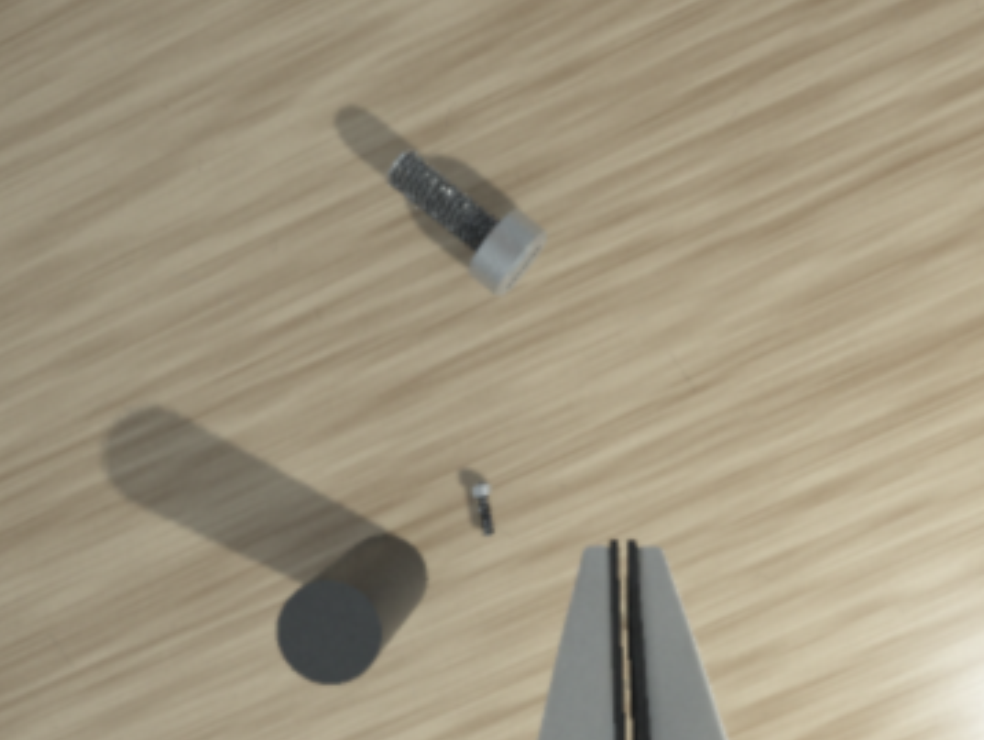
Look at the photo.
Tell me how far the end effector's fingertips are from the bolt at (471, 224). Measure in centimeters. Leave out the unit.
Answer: 22.1
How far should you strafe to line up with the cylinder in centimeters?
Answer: 8.2 to the left
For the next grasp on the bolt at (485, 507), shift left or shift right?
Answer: left
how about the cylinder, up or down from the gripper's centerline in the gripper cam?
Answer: down
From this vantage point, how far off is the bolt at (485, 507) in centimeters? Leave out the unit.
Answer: 33.8
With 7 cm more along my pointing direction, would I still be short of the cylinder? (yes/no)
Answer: Yes.
